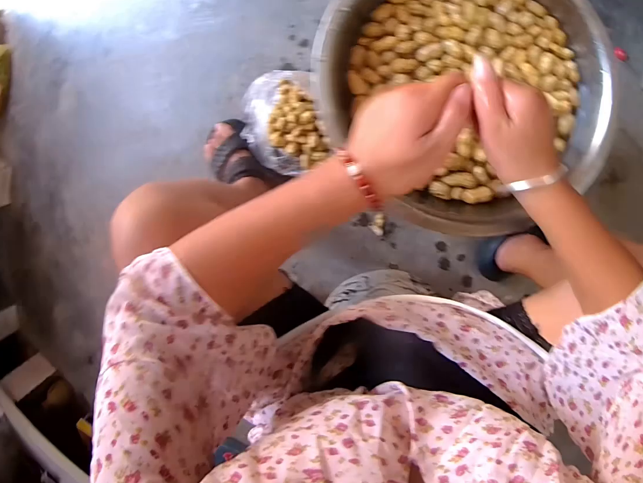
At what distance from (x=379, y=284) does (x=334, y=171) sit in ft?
1.543

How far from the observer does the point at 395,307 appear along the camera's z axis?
38.0cm

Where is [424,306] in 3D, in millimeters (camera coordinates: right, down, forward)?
(112, 74, 386)

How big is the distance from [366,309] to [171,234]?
210mm

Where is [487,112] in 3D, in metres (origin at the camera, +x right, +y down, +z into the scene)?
(0.119, -0.094, 0.231)

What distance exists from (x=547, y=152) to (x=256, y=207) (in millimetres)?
231

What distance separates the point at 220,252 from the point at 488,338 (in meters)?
0.289

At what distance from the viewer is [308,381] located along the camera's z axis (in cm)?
39.5

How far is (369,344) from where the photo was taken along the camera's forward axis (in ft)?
1.285

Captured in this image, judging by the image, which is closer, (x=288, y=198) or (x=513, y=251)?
(x=288, y=198)

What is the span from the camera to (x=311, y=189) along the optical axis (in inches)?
10.55

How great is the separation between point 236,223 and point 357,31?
0.257 meters

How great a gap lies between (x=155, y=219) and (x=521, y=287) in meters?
0.734

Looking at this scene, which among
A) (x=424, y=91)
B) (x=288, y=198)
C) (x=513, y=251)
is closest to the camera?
(x=424, y=91)

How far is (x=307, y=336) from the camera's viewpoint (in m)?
0.389

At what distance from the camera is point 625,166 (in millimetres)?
627

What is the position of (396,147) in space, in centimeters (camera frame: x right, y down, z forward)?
(5.2, -6.7, 24.6)

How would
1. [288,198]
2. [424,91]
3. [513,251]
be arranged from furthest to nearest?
1. [513,251]
2. [288,198]
3. [424,91]

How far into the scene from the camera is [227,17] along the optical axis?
2.343ft

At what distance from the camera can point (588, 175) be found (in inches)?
12.27

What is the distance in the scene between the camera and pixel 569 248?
0.236 m

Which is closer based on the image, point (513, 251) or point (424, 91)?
point (424, 91)
